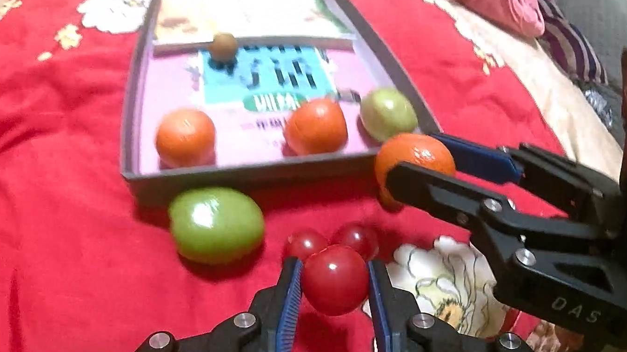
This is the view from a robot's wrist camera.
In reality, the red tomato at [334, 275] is 2.8 centimetres wide.
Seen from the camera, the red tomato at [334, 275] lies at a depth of 10.6 centimetres.
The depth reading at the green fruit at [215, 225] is 13.3 centimetres.
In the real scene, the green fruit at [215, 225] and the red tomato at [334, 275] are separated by 6.7 centimetres, point to point.
